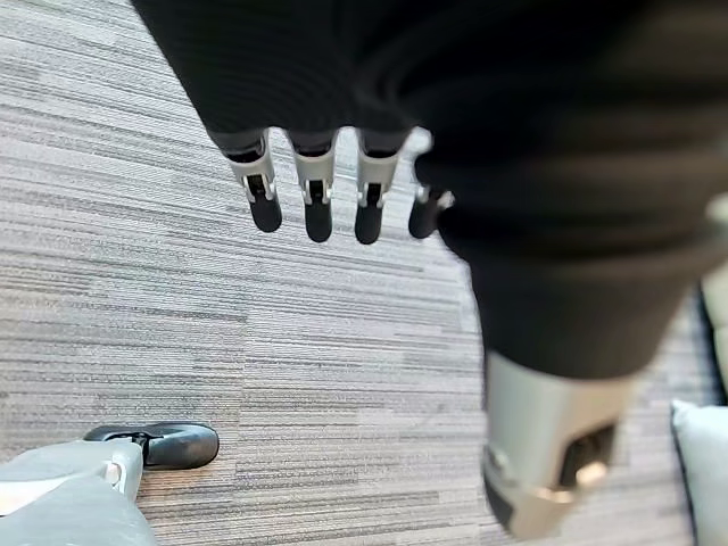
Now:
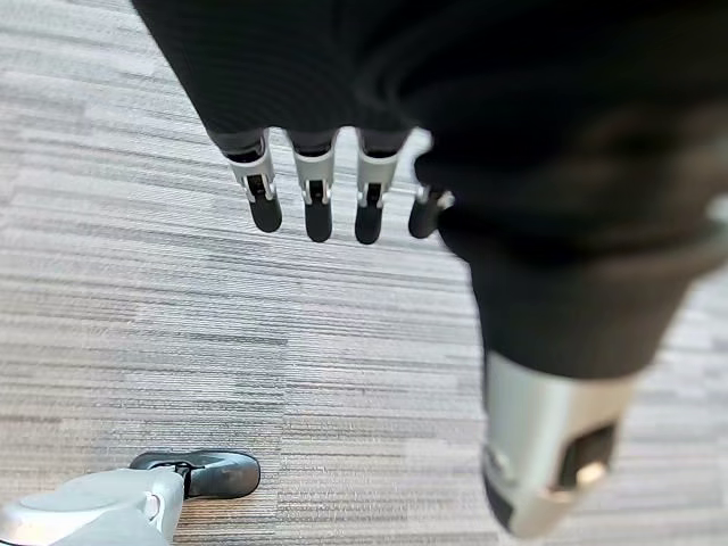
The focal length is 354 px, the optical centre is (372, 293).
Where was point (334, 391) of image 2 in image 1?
[292, 366]
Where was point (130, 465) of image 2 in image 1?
[84, 438]
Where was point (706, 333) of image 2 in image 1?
hidden
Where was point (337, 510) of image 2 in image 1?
[293, 476]
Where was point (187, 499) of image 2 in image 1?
[145, 469]
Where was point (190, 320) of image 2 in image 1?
[147, 295]
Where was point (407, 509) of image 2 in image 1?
[358, 472]
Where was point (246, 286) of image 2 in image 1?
[206, 263]
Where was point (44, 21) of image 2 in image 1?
out of view
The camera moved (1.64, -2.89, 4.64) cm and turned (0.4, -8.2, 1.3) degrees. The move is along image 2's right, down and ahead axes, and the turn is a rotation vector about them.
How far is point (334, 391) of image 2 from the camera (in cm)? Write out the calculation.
In image 1: (292, 366)
Lens distortion: small
With the camera's turn undone = (292, 366) rotated by (-0.4, 8.2, -1.3) degrees = (346, 368)
Shift in y = 368 - 391 = -23 px
Pixels from centre = 368 - 293 = 75 px
Depth = (focal length × move down - pixels from centre × move ahead) / shift = (354 × (-2.89) - 75 × 4.64) / (-23) = (-1023.06 - 348) / (-23) = -1371.06 / (-23) = 59.6 cm
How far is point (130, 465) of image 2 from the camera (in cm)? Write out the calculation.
In image 1: (84, 438)
Lens distortion: small
With the camera's turn undone = (84, 438) rotated by (-0.4, 8.2, -1.3) degrees = (162, 432)
Shift in y = 432 - 465 = -33 px
Pixels from centre = 432 - 293 = 139 px
Depth = (focal length × move down - pixels from centre × move ahead) / shift = (354 × (-2.89) - 139 × 4.64) / (-33) = (-1023.06 - 644.96) / (-33) = -1668.02 / (-33) = 50.5 cm
